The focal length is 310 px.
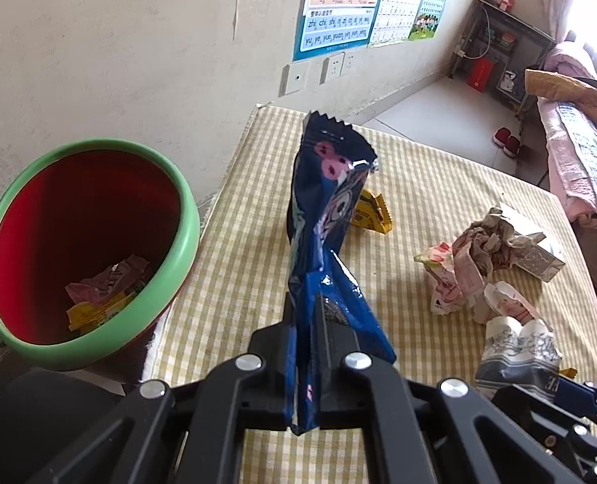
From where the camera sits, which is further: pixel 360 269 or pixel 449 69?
pixel 449 69

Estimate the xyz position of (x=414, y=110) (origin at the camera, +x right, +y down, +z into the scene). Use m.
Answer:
(0.613, -0.693, 1.458)

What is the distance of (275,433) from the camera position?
7.21 inches

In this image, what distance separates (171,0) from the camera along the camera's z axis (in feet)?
1.113

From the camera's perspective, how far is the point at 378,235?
0.303 meters

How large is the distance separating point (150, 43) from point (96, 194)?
0.843ft

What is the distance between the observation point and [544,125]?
91.2 centimetres

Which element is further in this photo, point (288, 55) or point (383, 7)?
point (383, 7)

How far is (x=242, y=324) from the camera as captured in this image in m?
0.228

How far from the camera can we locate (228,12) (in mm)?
438

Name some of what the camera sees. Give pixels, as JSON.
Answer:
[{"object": "blue Oreo wrapper", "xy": [332, 209]}]

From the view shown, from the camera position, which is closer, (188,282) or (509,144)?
(188,282)

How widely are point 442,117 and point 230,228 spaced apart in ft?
5.311

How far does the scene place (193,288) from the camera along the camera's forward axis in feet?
0.768

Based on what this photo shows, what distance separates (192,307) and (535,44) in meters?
2.877

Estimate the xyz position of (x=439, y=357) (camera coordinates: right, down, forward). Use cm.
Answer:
(12.0, 10.1, 23.4)

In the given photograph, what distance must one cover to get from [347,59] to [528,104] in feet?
6.060

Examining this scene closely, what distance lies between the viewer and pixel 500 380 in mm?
118
